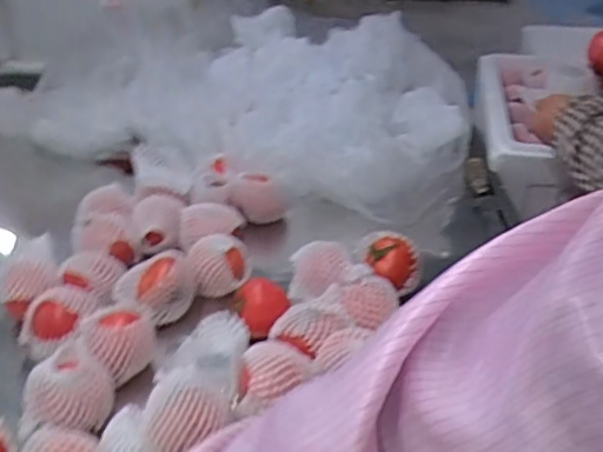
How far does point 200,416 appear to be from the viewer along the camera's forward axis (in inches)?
22.27

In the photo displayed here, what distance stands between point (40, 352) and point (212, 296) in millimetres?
192

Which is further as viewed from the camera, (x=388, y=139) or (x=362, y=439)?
(x=388, y=139)

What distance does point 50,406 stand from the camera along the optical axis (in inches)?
23.21

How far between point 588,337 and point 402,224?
2.289ft

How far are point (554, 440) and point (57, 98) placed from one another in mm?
994

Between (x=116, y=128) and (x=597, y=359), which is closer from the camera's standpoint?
(x=597, y=359)

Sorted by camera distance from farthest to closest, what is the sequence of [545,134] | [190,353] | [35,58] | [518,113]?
[35,58] > [518,113] > [545,134] > [190,353]

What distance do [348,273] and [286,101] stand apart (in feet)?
1.174

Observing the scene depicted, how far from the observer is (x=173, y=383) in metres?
0.578

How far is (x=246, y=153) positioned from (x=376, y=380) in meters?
0.662

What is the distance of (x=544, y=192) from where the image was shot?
39.98 inches

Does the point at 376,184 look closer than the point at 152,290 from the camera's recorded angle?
No

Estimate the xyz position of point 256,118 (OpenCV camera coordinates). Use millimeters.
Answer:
(-67, -160, 981)

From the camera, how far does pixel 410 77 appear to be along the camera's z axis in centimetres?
102.9

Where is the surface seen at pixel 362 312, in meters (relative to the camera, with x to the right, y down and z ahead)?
(0.064, 0.091, 0.689)

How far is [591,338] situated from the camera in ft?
0.755

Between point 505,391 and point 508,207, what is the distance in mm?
754

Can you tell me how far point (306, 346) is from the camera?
65.2cm

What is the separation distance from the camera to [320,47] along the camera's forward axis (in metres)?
1.004

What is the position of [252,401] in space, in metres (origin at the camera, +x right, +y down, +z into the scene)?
(-0.044, 0.160, 0.600)

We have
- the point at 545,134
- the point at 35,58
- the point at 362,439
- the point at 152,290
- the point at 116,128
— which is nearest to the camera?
the point at 362,439

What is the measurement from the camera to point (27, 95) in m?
1.085
